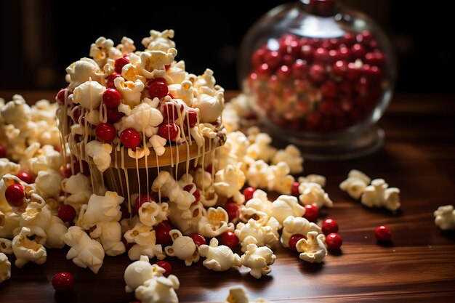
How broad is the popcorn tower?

0.108 meters

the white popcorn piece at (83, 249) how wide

0.021 meters

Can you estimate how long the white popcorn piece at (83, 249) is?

0.032 meters

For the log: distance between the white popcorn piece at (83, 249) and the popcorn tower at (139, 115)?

0.091 meters

